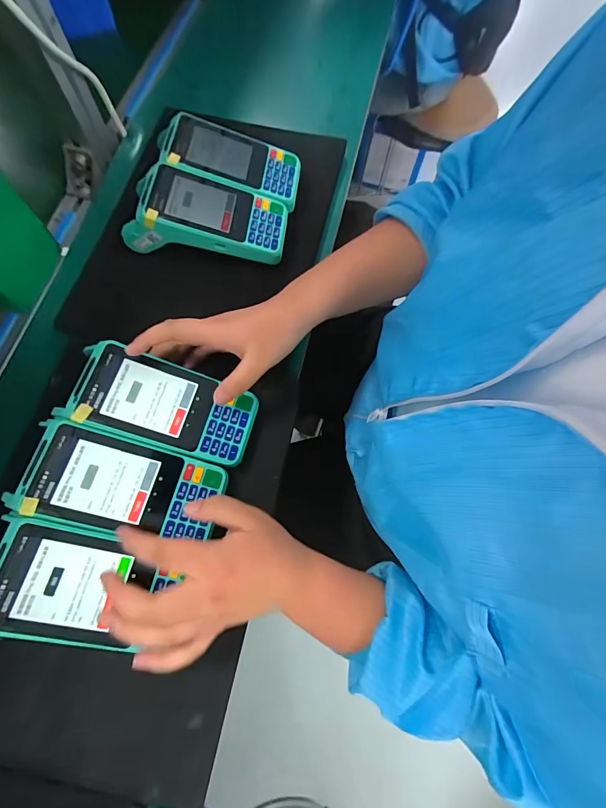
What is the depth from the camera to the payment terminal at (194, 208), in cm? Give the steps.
Opposite edges: (136, 206), (283, 248)
Physical size parallel to the image plane ≈ 16.7 cm
Apparent size = √((283 − 136)² + (248 − 206)²) = 153 px
Focal length ≈ 370 px
Distance = focal length × physical size / apparent size = 370 × 16.7 / 153 = 40.4 cm
